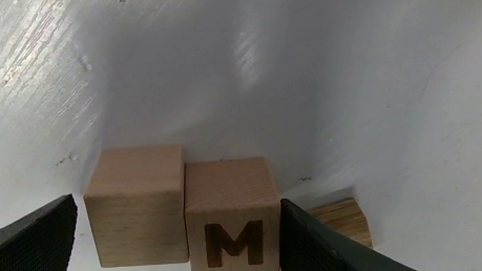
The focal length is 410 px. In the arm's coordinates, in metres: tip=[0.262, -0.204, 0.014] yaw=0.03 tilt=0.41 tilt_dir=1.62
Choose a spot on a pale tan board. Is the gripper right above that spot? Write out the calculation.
Pale tan board: at (343, 215)
Spot straight below the gripper: (173, 203)
Offset right in the picture ≈ 0.064 m
Offset up in the picture ≈ -0.007 m
Picture right, in the arm's axes = (cos(yaw), sin(yaw)) = (cos(0.03), sin(0.03)) = (1.000, 0.030)
Picture up, in the arm's axes = (-sin(yaw), cos(yaw)) = (-0.030, 1.000)
Move = offset right * picture right + offset up * picture up = 0.064 * (1.000, 0.030) + (-0.007) * (-0.030, 1.000) = (0.064, -0.005) m
New position = tip + move = (0.262, -0.204) + (0.064, -0.005) = (0.326, -0.209) m
Distance to move = sqrt(0.064^2 + (-0.005)^2) = 0.064 m
Lined up (within 0.02 m)? 0.064 >= 0.02, so no
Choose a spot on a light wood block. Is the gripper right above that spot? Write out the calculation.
Light wood block: at (133, 199)
Spot straight below the gripper: (173, 203)
Offset right in the picture ≈ -0.011 m
Offset up in the picture ≈ 0.015 m
Picture right, in the arm's axes = (cos(yaw), sin(yaw)) = (cos(0.03), sin(0.03)) = (1.000, 0.030)
Picture up, in the arm's axes = (-sin(yaw), cos(yaw)) = (-0.030, 1.000)
Move = offset right * picture right + offset up * picture up = -0.011 * (1.000, 0.030) + 0.015 * (-0.030, 1.000) = (-0.011, 0.015) m
New position = tip + move = (0.262, -0.204) + (-0.011, 0.015) = (0.251, -0.189) m
Distance to move = sqrt((-0.011)^2 + 0.015^2) = 0.019 m
Lined up (within 0.02 m)? 0.019 < 0.02, so yes
